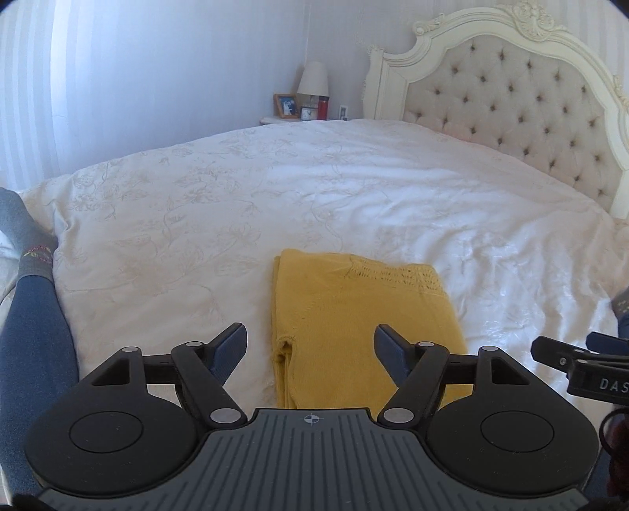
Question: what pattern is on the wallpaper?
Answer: stripes

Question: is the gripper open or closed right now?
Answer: the gripper is open.

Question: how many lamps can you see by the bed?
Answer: just one

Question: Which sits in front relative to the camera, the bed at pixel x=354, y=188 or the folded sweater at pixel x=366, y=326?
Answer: the folded sweater

